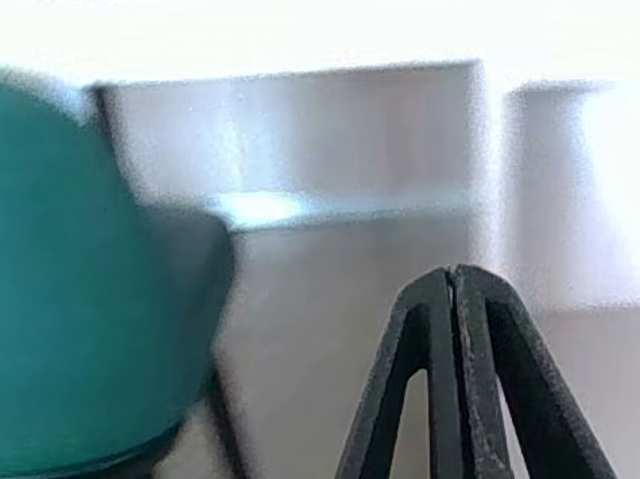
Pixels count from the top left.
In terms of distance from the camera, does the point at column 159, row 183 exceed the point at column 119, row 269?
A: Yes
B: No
A
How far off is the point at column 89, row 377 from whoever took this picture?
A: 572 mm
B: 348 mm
A
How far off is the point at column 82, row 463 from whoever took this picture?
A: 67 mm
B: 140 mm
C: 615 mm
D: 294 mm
C
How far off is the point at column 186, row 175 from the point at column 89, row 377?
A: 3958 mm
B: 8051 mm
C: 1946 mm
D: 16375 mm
C
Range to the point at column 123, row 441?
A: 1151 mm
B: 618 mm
B
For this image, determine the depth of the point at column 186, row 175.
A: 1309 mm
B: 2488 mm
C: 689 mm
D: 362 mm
B
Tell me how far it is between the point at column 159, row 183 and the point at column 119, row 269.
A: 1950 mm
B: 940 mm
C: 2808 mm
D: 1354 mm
A
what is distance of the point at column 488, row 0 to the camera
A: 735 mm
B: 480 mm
B
